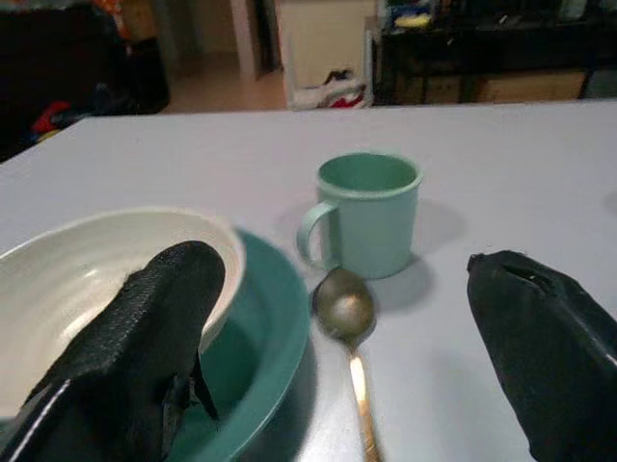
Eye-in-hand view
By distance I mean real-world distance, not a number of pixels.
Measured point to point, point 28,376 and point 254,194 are 26.6 centimetres apart.
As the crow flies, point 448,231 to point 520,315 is 28.6 centimetres.
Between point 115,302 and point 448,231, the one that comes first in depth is point 115,302.
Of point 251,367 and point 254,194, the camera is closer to point 251,367.
